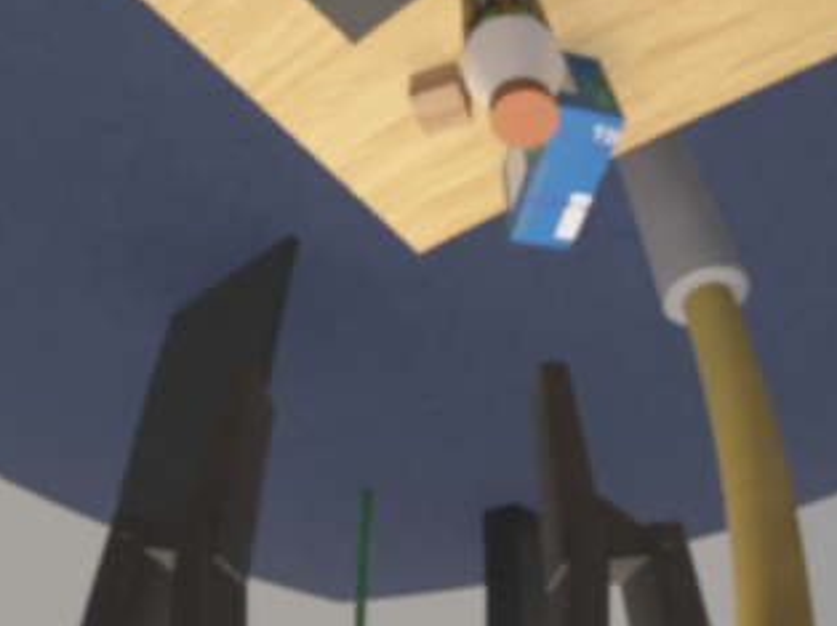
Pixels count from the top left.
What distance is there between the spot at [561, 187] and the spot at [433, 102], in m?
0.098

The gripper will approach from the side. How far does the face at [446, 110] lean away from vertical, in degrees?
90

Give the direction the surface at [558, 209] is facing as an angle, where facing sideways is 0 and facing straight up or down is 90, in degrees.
90

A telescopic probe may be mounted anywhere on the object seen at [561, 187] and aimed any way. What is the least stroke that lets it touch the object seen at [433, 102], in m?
0.036

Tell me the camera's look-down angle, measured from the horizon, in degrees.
39

